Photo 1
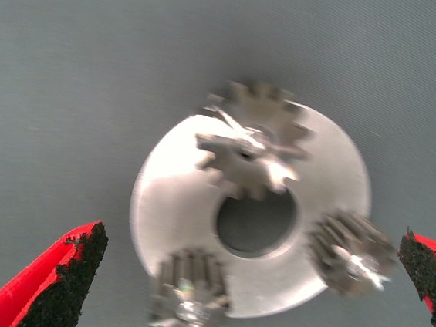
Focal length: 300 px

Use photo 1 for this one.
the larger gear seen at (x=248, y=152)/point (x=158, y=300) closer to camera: The larger gear seen at (x=248, y=152)
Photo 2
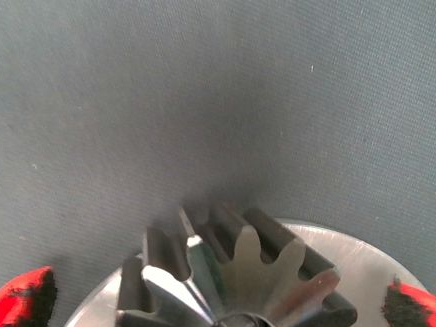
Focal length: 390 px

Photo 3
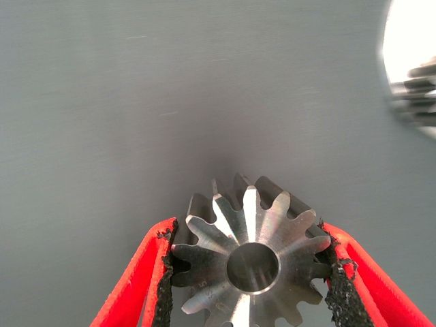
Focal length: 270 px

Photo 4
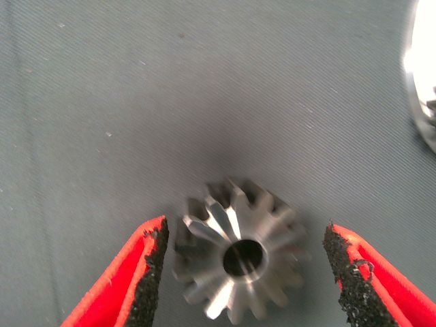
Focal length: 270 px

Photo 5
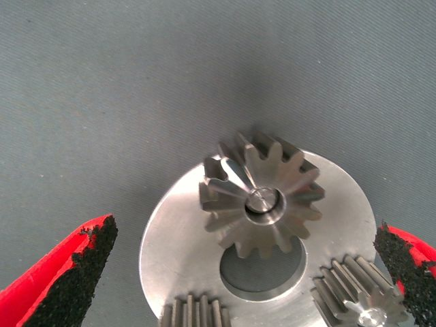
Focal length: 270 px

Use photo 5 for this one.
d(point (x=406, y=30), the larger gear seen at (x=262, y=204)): 11.6cm
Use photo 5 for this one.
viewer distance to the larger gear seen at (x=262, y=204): 10.9cm
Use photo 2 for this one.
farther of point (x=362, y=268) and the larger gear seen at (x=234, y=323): Point (x=362, y=268)
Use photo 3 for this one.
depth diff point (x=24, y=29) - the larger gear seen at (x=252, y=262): 6.7cm
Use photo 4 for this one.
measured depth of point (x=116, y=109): 11.3cm
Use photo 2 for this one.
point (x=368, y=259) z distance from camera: 11.6cm
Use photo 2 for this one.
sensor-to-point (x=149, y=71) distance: 10.4cm
